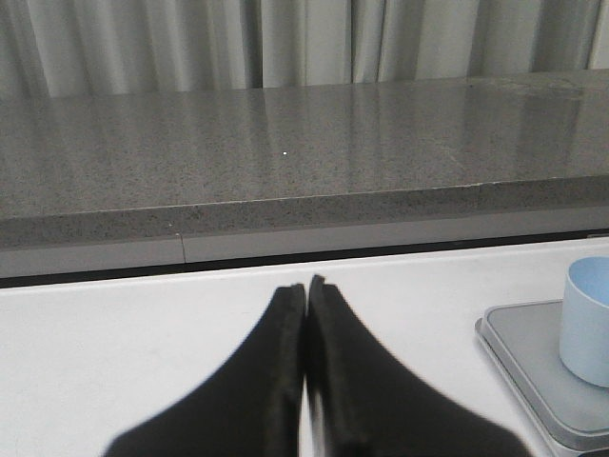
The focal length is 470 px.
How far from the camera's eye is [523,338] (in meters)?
0.415

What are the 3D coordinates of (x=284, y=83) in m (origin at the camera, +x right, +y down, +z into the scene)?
(-0.052, -0.300, 1.131)

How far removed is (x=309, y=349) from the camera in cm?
10.5

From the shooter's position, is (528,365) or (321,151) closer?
(528,365)

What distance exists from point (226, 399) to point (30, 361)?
1.583 feet

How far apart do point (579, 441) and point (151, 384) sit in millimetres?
349

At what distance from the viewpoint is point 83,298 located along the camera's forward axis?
0.544m

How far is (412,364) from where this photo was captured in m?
0.443

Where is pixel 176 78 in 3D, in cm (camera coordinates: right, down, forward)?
(-30.4, -30.4, 110.5)

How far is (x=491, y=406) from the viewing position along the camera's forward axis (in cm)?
39.8

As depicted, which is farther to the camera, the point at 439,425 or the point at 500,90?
the point at 500,90

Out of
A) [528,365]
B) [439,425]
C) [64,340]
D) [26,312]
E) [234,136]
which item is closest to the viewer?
[439,425]

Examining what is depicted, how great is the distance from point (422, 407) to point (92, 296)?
0.555 m

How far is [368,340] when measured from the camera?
0.289 feet

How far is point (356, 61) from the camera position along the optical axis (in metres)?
1.120

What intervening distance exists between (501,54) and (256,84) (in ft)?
2.030

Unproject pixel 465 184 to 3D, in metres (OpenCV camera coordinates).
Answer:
(0.197, -0.028, 0.574)

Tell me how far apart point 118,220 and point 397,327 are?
337 millimetres

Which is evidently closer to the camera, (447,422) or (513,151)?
(447,422)

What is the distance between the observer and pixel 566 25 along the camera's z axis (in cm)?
114.6

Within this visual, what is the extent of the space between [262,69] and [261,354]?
3.593ft

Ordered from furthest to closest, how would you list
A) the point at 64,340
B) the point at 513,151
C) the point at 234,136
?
1. the point at 234,136
2. the point at 513,151
3. the point at 64,340

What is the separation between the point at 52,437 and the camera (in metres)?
0.384
